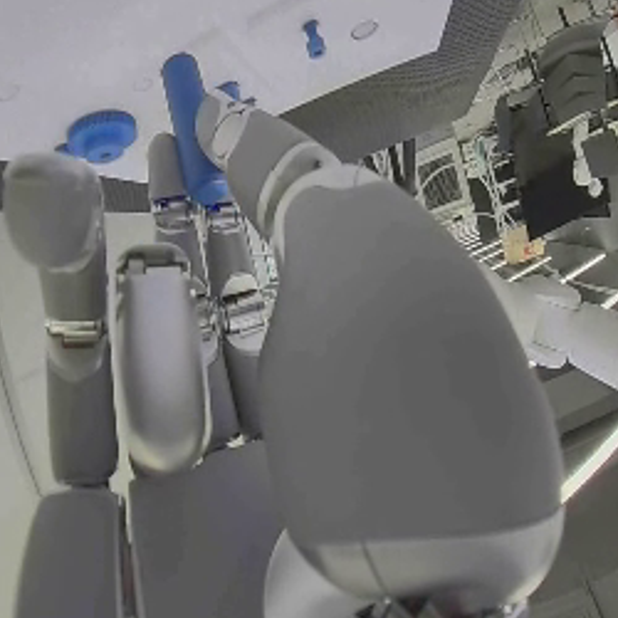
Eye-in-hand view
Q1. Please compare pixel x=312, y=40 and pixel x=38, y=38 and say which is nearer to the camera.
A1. pixel x=38, y=38

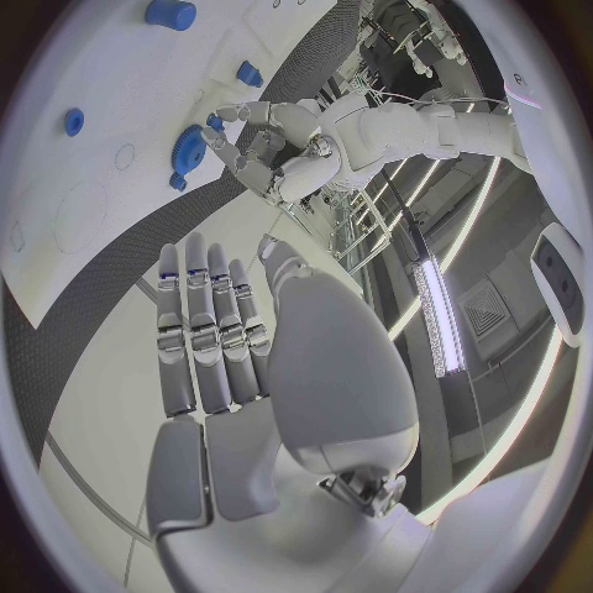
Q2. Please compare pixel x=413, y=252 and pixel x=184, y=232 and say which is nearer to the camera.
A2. pixel x=184, y=232

